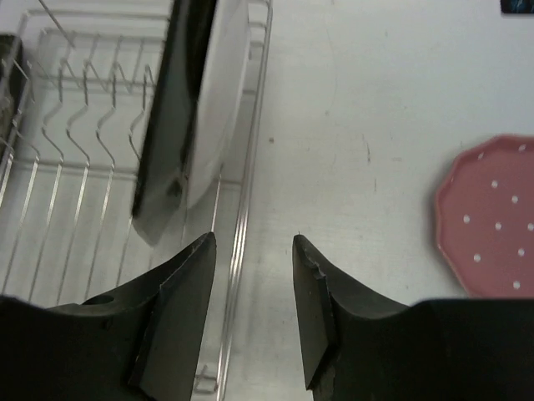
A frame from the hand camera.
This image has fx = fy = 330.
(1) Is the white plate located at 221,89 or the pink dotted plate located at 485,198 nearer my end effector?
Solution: white plate
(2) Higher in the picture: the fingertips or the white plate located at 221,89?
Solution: the white plate located at 221,89
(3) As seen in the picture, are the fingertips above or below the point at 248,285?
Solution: above
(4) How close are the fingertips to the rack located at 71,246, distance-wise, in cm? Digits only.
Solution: 30.8
